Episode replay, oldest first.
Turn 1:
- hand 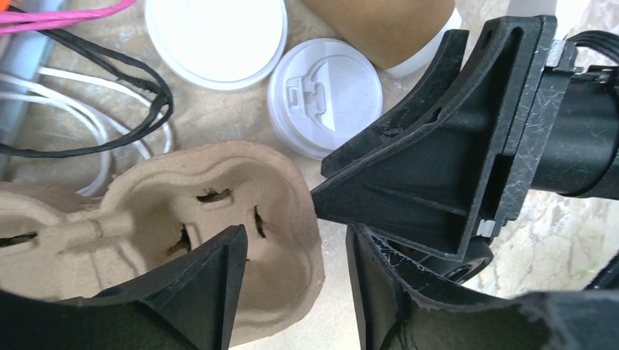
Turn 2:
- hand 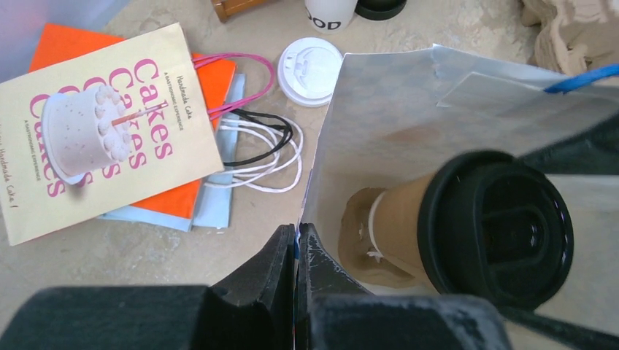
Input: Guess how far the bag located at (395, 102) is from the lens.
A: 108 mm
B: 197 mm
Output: B: 197 mm
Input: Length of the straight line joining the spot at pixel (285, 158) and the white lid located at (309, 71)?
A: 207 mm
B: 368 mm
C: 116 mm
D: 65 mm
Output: C: 116 mm
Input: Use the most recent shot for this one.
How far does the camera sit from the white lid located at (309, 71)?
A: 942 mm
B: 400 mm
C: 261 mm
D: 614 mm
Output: B: 400 mm
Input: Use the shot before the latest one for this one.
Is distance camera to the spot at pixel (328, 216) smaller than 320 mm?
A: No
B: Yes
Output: B: Yes
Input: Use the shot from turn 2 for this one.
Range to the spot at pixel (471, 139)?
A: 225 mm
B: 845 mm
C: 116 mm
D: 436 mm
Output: A: 225 mm
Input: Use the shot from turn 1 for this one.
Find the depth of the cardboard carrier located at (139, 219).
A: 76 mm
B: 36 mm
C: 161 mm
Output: C: 161 mm
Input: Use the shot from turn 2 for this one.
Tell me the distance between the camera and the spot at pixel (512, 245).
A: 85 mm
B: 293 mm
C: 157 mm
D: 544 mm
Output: C: 157 mm
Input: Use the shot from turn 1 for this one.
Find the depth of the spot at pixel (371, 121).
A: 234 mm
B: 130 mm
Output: A: 234 mm
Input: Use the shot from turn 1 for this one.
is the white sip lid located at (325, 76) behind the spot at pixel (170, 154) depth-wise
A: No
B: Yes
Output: B: Yes
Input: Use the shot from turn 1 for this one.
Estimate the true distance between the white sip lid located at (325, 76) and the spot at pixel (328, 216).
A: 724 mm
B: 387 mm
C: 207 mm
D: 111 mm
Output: D: 111 mm
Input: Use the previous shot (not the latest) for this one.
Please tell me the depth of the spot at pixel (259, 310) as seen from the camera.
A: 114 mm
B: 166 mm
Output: B: 166 mm
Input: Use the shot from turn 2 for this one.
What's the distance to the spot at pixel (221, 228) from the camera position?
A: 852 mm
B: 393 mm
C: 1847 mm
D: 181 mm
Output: B: 393 mm
